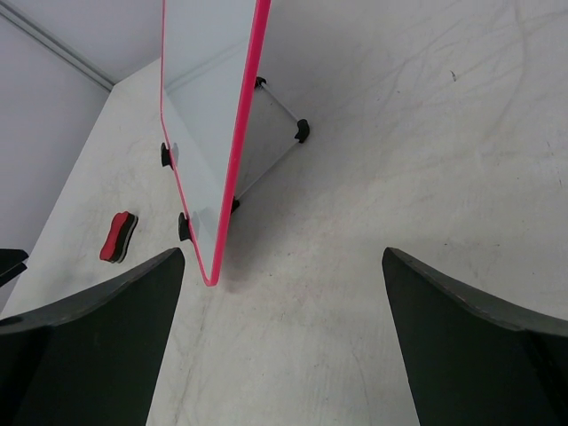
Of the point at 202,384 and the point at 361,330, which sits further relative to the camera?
the point at 202,384

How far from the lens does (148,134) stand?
0.598 m

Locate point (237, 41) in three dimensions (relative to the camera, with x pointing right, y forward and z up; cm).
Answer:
(-2.7, 19.2, 9.8)

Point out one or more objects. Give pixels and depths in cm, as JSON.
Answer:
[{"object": "pale bar", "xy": [273, 164], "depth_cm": 35.9}]

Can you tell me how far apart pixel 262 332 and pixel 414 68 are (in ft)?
0.852

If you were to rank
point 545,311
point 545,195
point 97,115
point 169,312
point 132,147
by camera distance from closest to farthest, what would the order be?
point 169,312 < point 545,311 < point 545,195 < point 132,147 < point 97,115

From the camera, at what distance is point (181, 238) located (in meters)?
0.367

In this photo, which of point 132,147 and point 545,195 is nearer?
point 545,195

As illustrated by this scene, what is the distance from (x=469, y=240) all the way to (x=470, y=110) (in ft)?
0.334

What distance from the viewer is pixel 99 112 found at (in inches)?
34.80

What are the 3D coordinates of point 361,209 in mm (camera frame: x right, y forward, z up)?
(60, 273, 6)

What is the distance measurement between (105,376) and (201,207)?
0.221 meters

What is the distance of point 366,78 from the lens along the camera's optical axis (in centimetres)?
33.0

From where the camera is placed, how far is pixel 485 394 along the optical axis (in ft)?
0.245

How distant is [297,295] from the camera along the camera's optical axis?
27.6 cm

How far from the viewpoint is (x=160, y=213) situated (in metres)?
0.460

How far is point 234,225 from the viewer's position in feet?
1.172

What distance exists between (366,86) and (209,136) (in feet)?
0.527
